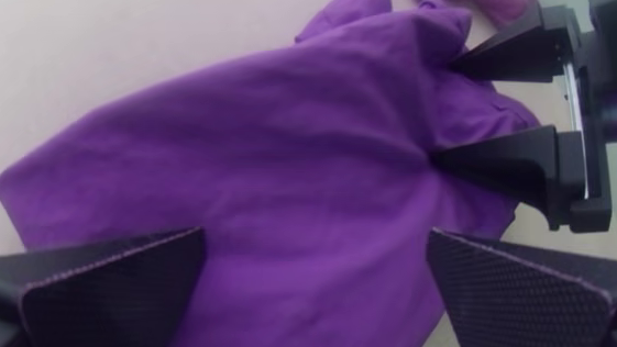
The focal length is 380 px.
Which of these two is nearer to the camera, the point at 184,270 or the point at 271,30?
the point at 184,270

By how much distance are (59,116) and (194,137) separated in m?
0.07

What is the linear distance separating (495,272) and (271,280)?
0.08m

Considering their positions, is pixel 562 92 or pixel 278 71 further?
pixel 562 92

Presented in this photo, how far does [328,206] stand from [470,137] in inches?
4.18

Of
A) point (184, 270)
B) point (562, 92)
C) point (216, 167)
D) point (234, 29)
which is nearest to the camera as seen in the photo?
point (184, 270)

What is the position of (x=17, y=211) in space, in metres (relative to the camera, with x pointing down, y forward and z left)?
(0.015, 0.102, 0.100)

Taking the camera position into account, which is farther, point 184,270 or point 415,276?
point 415,276

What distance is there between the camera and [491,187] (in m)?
0.19

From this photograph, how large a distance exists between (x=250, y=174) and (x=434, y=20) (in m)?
0.13

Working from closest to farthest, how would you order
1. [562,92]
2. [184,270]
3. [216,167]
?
[184,270] < [216,167] < [562,92]

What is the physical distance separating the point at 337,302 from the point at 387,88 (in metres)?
0.09

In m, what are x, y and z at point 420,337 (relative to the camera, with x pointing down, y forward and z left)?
(0.070, 0.144, -0.046)

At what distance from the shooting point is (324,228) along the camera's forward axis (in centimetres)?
14.2

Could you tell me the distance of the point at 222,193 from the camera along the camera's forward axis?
5.09 inches

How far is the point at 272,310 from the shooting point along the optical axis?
0.12 meters

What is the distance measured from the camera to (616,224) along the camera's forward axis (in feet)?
1.60

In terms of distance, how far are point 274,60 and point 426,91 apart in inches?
3.44

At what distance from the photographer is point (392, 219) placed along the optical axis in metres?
0.15

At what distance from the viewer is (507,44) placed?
21.5 cm

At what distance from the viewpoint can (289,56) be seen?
137 millimetres

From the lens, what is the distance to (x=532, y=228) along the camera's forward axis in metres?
0.31

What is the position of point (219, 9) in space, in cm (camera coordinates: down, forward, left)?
(-9.3, 19.8, 5.1)
